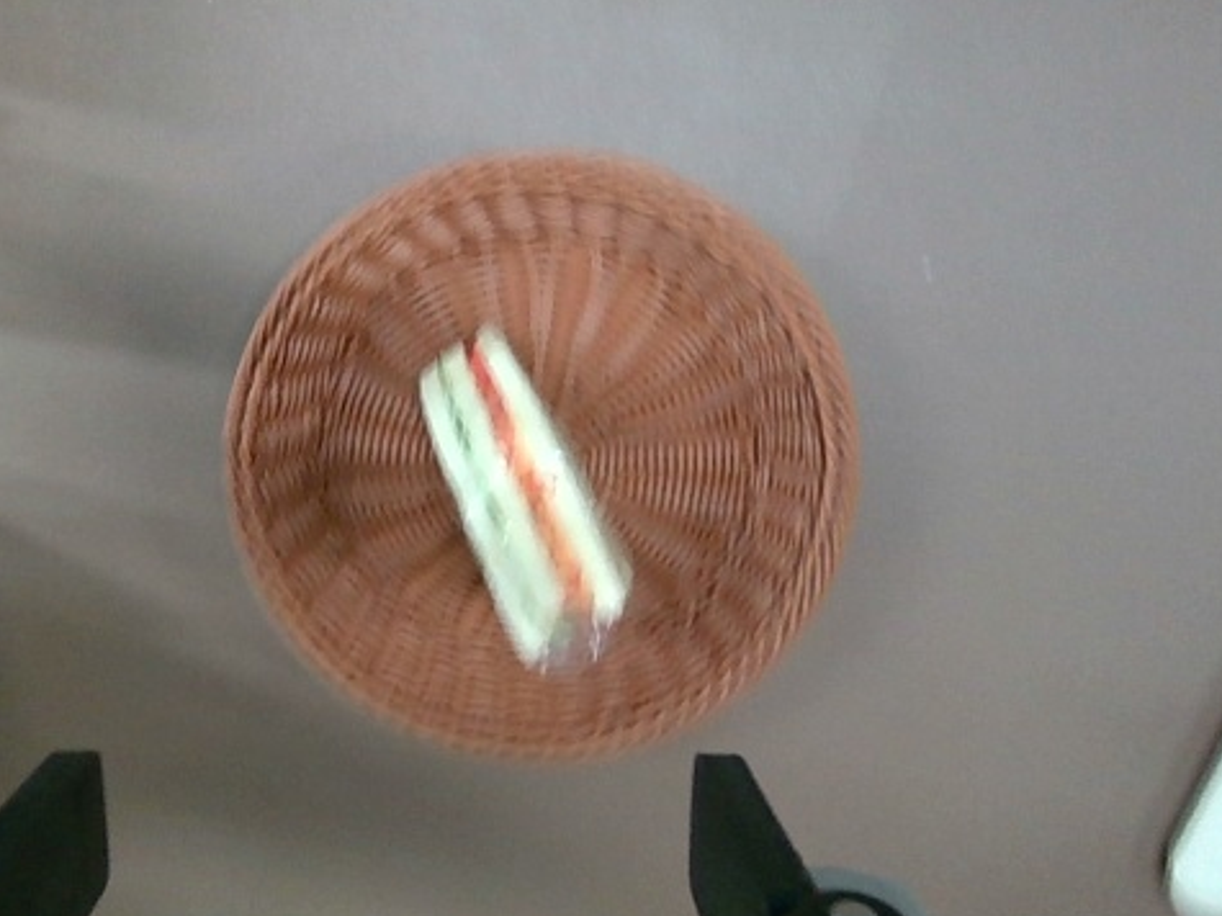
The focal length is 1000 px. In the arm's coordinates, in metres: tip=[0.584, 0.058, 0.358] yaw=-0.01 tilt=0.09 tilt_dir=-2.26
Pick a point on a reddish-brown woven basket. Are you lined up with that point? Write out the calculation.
Reddish-brown woven basket: at (675, 346)
Where the gripper would land: (484, 414)
Error right in the image: about 0.091 m
Error up in the image: about 0.024 m
Image right, in the arm's axes = (cos(yaw), sin(yaw)) = (cos(-0.01), sin(-0.01)) = (1.000, -0.010)
Image up, in the arm's axes = (-sin(yaw), cos(yaw)) = (0.010, 1.000)
Move = error right * image right + error up * image up = 0.091 * (1.000, -0.010) + 0.024 * (0.010, 1.000) = (0.091, 0.023) m
Goal = tip + move = (0.584, 0.058) + (0.091, 0.023) = (0.675, 0.081) m
Length of the move = sqrt(0.091^2 + 0.023^2) = 0.094 m
Lined up (within 0.02 m)? 0.094 >= 0.02, so no
